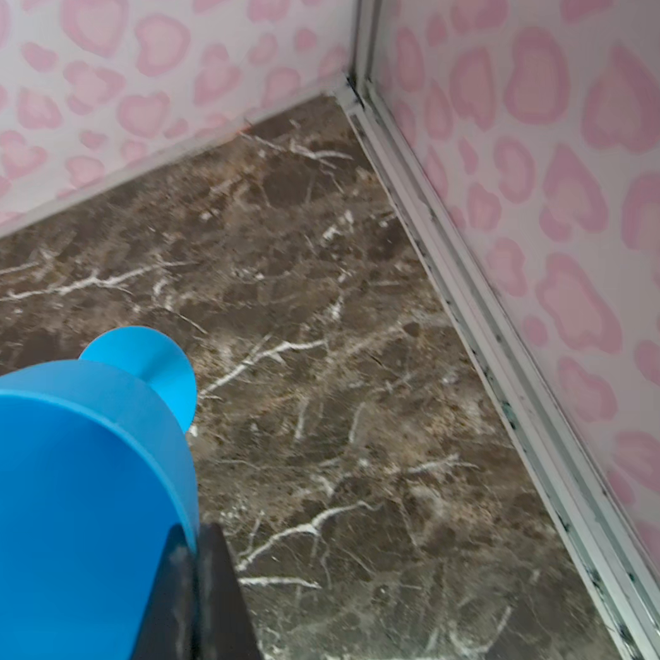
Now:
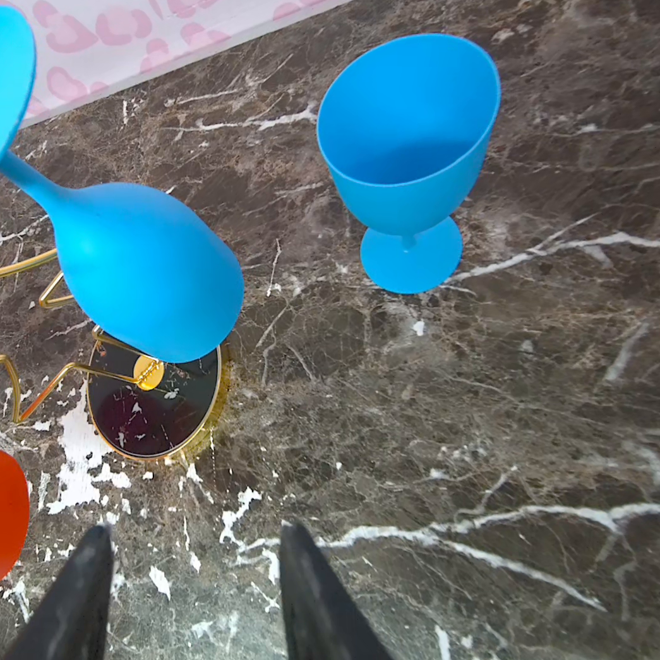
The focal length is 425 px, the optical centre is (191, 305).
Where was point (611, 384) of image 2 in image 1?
[298, 441]
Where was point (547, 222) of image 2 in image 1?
[249, 341]
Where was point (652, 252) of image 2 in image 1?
[302, 352]
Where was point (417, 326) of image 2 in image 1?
[192, 429]
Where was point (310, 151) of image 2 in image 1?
[101, 309]
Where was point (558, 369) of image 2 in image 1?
[272, 438]
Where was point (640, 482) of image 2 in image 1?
[322, 498]
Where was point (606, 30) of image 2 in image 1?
[257, 213]
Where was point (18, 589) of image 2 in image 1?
out of view
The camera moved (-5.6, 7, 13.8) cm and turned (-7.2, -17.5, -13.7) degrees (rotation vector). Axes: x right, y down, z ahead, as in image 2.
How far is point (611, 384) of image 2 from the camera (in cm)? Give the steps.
In image 1: (298, 441)
Lens distortion: small, but non-square pixels can throw off triangulation
Depth by eye ≈ 27.3 cm
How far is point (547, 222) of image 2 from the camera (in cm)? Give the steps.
In image 1: (249, 341)
Lens distortion: small
Without the rotation = (249, 341) rotated by (7.2, 17.5, 13.7) degrees = (385, 319)
Disparity in x = 385 - 547 = -162 px
Pixels from centre = 385 - 191 = 194 px
Depth = (focal length · move right - pixels from centre · move ahead) / disparity = (425 · (-5.6) - 194 · 13.8) / (-162) = (-2380 - 2677.2) / (-162) = -5057.2 / (-162) = 31.2 cm
